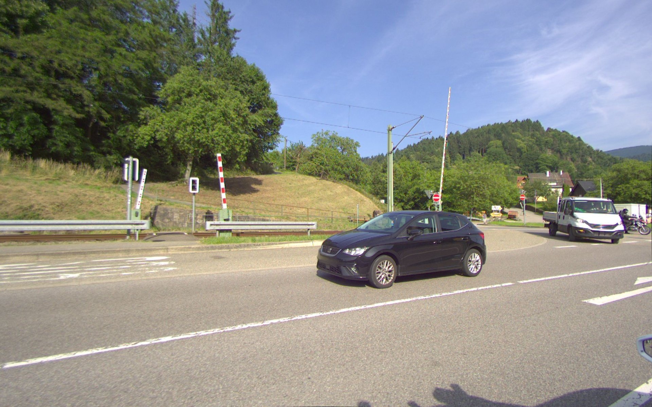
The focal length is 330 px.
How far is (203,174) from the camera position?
3587 cm

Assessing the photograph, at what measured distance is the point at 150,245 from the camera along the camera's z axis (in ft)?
33.2

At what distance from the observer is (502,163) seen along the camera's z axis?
6461cm

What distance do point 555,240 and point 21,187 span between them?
27830mm

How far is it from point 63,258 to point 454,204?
235ft

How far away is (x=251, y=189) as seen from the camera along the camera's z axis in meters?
31.0

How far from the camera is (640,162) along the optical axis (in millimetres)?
65110

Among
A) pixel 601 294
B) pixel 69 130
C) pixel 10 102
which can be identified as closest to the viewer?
pixel 601 294

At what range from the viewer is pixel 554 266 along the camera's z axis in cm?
892

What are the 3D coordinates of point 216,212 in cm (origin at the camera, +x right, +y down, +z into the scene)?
(-714, 39, 2138)

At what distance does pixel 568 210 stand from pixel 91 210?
25.2 m

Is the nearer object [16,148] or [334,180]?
[16,148]

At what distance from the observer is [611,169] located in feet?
223

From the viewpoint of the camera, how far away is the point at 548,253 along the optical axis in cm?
1135

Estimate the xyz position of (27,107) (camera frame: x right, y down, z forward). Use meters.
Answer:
(-20.14, -6.33, 22.38)

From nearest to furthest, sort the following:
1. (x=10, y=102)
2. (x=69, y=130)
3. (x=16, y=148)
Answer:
(x=10, y=102) < (x=69, y=130) < (x=16, y=148)

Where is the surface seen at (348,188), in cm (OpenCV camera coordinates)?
(259, -224, 4361)

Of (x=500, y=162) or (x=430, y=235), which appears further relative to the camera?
(x=500, y=162)

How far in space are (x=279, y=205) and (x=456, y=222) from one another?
71.7 feet

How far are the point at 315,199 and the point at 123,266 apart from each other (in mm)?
25916

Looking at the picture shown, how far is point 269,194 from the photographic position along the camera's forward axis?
3072cm

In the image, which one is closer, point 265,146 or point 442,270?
point 442,270

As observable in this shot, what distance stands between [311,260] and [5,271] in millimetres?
6483
